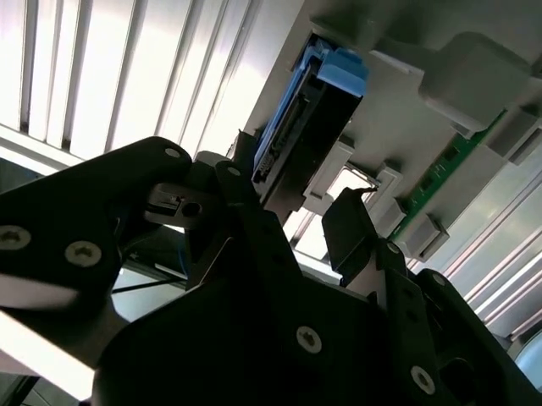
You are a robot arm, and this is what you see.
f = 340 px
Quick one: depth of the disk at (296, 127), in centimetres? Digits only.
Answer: 12.7
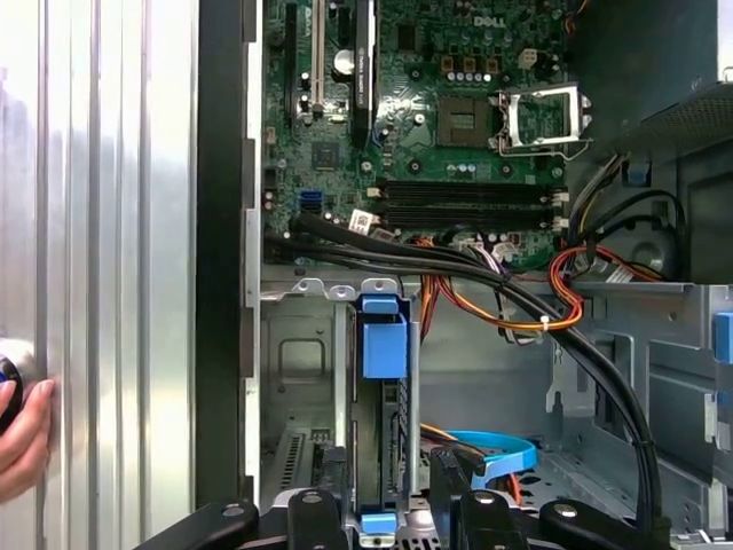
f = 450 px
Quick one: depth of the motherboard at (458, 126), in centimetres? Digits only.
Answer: 36.3
